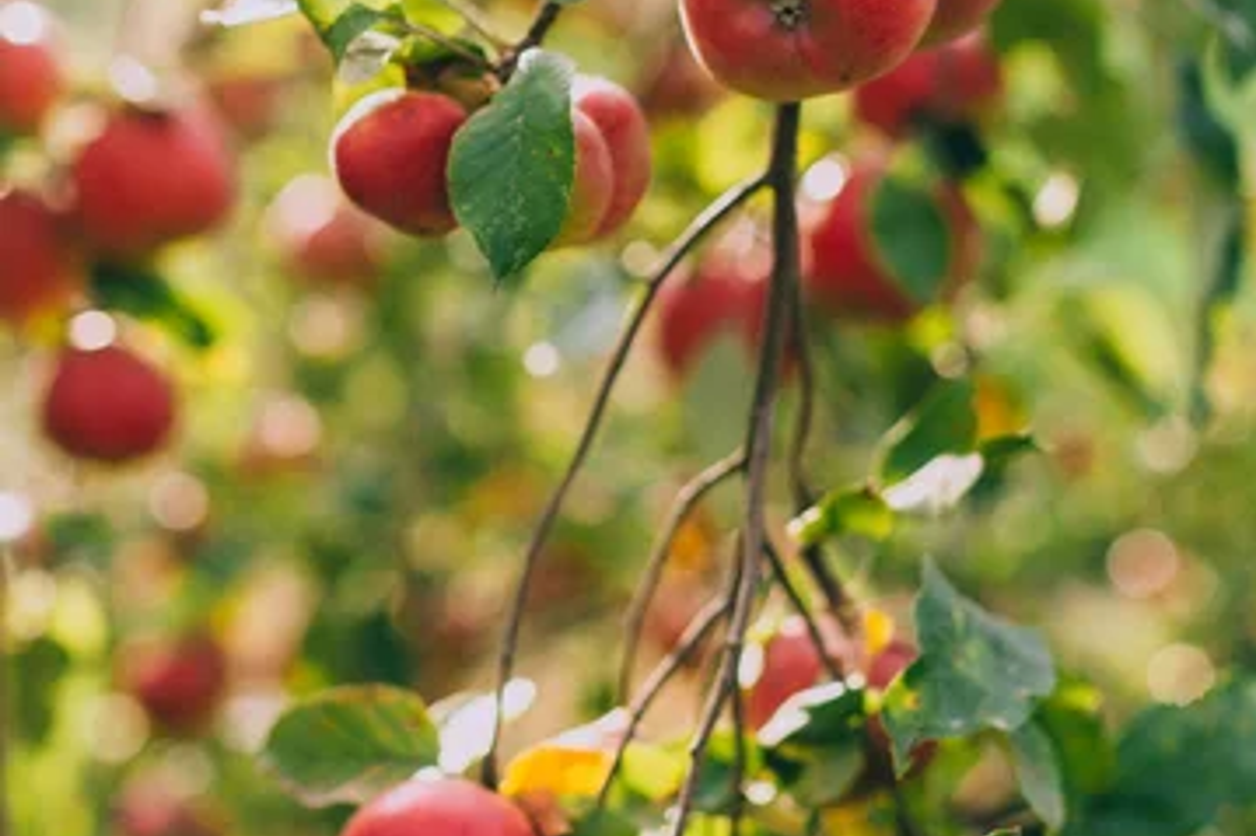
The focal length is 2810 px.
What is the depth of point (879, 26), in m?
0.744
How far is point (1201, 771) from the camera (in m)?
0.883
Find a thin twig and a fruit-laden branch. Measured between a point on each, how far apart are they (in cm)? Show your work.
Thin twig: pixel (589, 442), depth: about 79.4 cm
Fruit-laden branch: pixel (736, 589), depth: about 79.4 cm
Difference across the image: about 5.9 cm
Depth difference = 79.4 - 79.4 = 0.0 cm
Distance = sqrt(difference across the image^2 + depth difference^2) = sqrt(5.9^2 + 0.0^2) = 5.9 cm
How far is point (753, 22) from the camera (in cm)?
74.5
